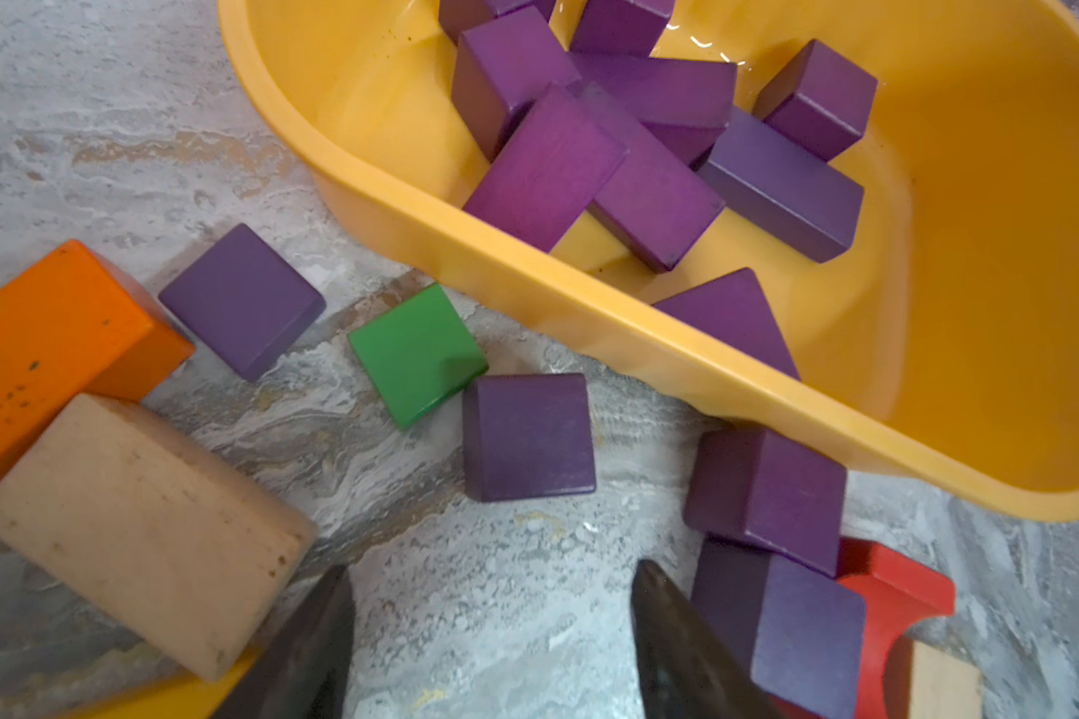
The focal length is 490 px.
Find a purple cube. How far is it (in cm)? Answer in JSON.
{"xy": [240, 298], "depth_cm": 13.4}
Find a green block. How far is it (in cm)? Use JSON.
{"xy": [420, 353], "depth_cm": 14.0}
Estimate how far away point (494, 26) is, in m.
0.152
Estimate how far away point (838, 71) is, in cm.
17.8
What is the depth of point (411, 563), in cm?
13.8
